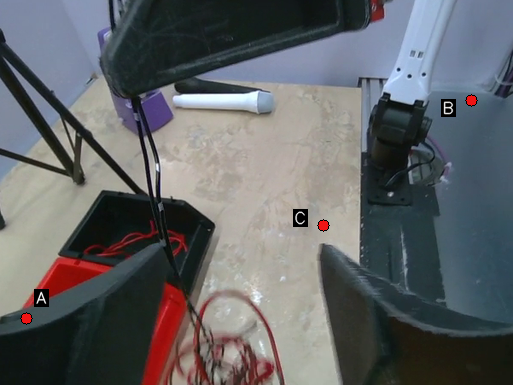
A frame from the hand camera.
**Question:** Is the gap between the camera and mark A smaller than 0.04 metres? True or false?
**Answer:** False.

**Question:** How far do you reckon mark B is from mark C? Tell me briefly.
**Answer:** Roughly 0.472 metres.

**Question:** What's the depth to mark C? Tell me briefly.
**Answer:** Depth: 0.539 metres.

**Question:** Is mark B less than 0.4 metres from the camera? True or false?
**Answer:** False.

